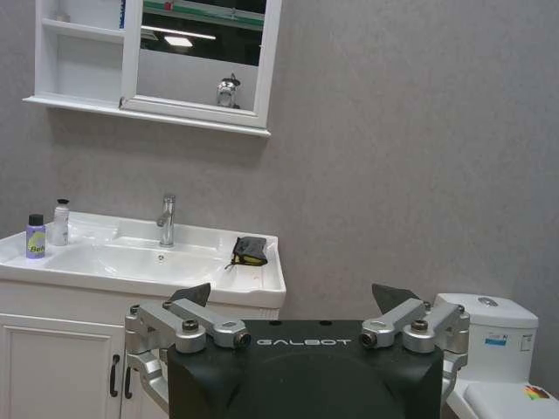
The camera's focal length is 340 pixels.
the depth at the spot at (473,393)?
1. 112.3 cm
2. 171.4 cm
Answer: 1
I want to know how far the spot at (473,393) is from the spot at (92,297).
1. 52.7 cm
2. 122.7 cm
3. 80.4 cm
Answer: 2
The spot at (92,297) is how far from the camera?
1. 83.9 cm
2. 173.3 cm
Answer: 1
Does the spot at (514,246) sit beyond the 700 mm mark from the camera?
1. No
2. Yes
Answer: 2
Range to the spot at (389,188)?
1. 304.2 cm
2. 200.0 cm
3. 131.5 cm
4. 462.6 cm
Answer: 3
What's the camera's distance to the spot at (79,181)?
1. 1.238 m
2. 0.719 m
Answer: 1
